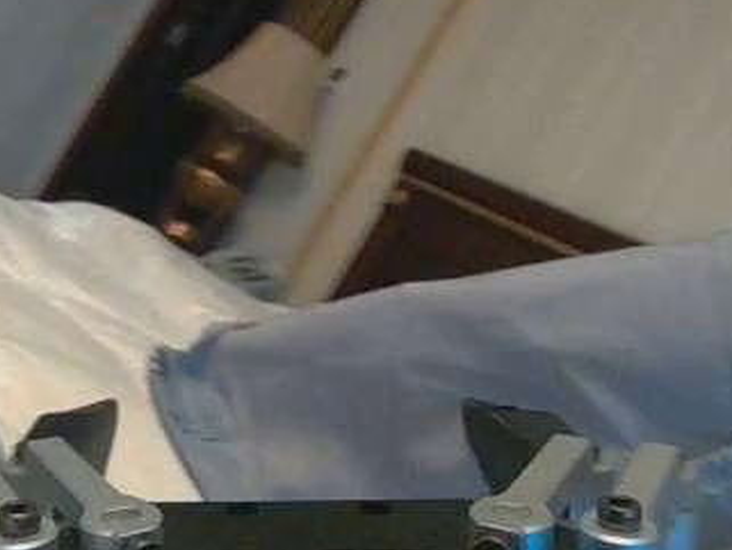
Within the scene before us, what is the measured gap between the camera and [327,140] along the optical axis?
2831 mm

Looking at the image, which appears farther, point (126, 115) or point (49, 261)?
point (126, 115)

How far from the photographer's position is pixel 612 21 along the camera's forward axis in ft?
7.87

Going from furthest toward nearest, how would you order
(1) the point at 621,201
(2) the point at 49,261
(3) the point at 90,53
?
(3) the point at 90,53, (1) the point at 621,201, (2) the point at 49,261

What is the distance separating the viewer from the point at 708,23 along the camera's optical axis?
7.367 ft

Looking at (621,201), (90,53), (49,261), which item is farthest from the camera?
(90,53)

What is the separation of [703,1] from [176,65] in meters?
2.21

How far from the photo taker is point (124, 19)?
3.71 m

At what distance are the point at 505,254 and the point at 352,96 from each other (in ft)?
2.80

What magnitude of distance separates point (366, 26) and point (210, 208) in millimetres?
809

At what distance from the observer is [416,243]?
2.42 m

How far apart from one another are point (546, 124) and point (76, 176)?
6.949 ft

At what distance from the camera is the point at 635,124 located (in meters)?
2.26

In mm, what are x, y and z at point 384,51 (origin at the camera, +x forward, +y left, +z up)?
(2827, -56, 706)

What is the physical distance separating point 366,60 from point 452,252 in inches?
32.96

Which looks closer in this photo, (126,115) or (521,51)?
(521,51)

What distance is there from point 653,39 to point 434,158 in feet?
2.01

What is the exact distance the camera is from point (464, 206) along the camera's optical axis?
7.772 feet

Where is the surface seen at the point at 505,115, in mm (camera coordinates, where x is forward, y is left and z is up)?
(2482, -372, 435)

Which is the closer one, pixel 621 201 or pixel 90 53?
pixel 621 201

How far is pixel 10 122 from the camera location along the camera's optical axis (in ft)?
11.64

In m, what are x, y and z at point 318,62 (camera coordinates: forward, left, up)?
(2.690, 0.145, 0.642)

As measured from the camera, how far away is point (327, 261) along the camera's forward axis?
2.65 metres
